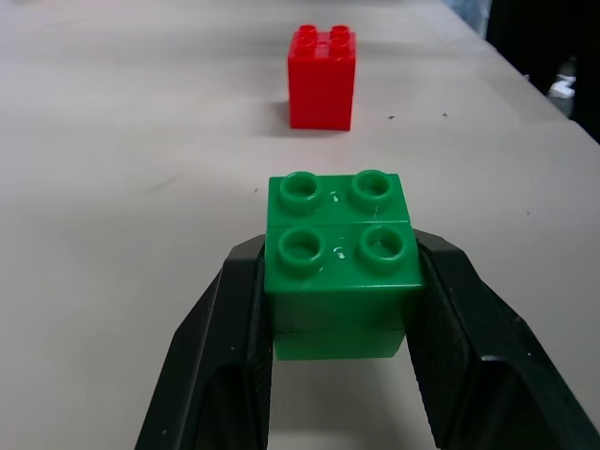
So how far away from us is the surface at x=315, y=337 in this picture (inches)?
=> 3.4 inches
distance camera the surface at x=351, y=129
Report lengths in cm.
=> 18.7 centimetres
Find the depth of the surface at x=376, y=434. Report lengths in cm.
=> 8.2 centimetres
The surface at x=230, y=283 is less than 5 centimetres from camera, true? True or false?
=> False
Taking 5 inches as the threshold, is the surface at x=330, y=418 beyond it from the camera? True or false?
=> False
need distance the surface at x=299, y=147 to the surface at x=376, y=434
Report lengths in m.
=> 0.128 metres
